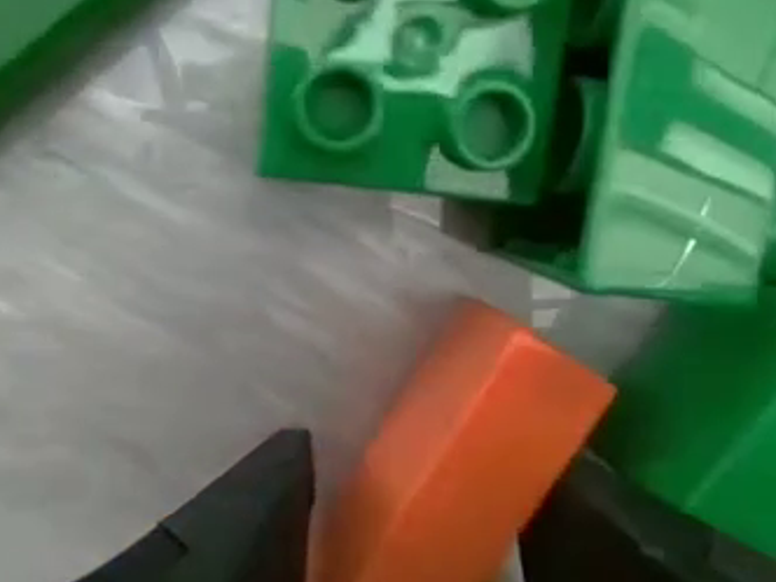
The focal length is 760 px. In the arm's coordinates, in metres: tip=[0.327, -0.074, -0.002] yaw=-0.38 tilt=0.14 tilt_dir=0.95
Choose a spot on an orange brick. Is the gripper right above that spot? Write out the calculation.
Orange brick: at (452, 489)
Spot straight below the gripper: (419, 466)
Gap right in the picture ≈ 0.001 m
Gap up in the picture ≈ 0.006 m (measured in the arm's xy plane; from this camera angle, the point appears below the landing spot)
Picture right, in the arm's axes = (cos(yaw), sin(yaw)) = (cos(-0.38), sin(-0.38)) = (0.929, -0.371)
Picture up, in the arm's axes = (-sin(yaw), cos(yaw)) = (0.371, 0.929)
Move = gap right × picture right + gap up × picture up = 0.001 × (0.929, -0.371) + 0.006 × (0.371, 0.929) = (0.003, 0.005) m
New position = tip + move = (0.327, -0.074) + (0.003, 0.005) = (0.330, -0.069) m
Length of the move = √(0.003² + 0.005²) = 0.006 m
Lined up (within 0.02 m)? 0.006 < 0.02, so yes
